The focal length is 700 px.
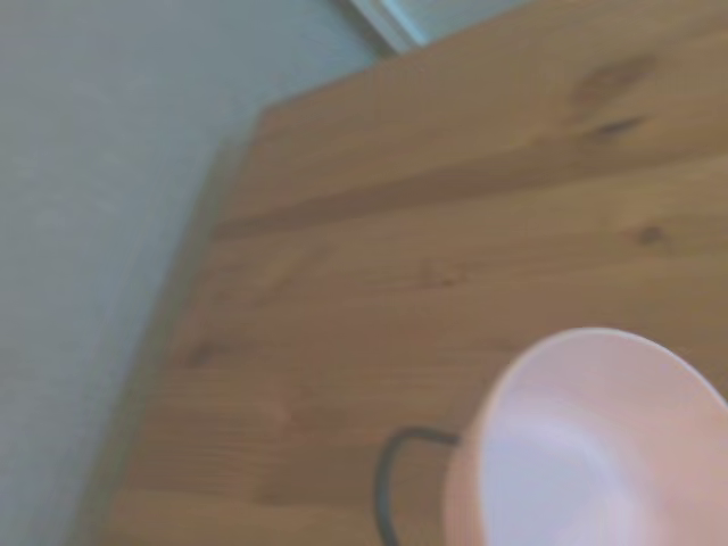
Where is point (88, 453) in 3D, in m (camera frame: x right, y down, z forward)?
(-0.243, 0.158, 0.627)

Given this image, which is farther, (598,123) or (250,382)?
(250,382)

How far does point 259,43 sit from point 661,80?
518mm

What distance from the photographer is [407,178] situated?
47.7 cm

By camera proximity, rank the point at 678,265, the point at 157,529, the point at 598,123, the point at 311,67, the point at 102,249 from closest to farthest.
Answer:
the point at 678,265 < the point at 598,123 < the point at 157,529 < the point at 102,249 < the point at 311,67

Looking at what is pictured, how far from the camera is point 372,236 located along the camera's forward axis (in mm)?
472

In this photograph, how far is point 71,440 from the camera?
2.073 ft

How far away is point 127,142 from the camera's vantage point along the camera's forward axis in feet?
2.223

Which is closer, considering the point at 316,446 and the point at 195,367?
the point at 316,446

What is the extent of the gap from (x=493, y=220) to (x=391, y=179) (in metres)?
0.100

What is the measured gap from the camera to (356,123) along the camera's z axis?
1.789 feet

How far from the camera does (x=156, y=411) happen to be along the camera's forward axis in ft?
1.756

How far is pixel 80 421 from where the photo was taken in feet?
2.091

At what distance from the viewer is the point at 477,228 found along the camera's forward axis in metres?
0.417

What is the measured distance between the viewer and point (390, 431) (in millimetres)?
389

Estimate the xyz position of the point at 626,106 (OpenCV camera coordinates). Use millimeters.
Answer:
(146, -94, 390)

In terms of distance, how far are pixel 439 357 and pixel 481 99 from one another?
183 millimetres

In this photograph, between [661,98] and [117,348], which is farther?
[117,348]

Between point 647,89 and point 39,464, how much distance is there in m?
0.558

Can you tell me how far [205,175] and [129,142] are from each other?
0.282 feet

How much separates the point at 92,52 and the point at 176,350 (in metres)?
0.301

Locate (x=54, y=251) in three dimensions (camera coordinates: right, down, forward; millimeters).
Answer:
(-273, -22, 626)

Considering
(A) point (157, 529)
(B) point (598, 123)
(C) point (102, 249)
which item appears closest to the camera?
(B) point (598, 123)
